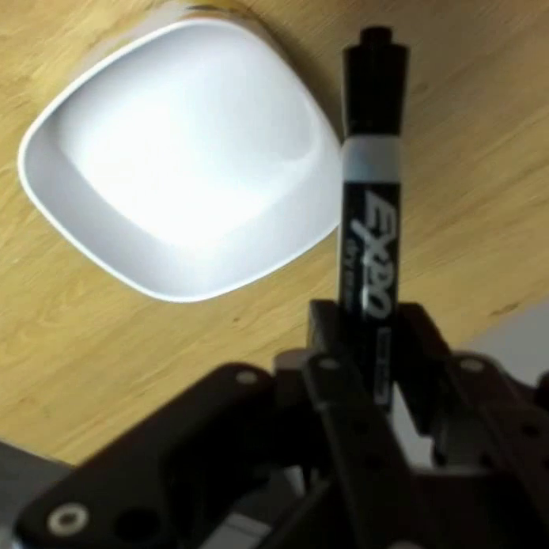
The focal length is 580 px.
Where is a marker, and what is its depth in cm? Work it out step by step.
Pixel: (374, 58)
Edge pixels: (342, 216), (400, 218)
Apparent span = sqrt((400 - 342)^2 + (218 - 216)^2) = 58 px
True span ≈ 1.6 cm
Distance = focal length * true span / apparent span = 580 * 1.6 / 58 = 16.0 cm
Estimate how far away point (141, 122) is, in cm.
37.0
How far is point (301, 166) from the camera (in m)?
0.387
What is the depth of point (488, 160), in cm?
43.6
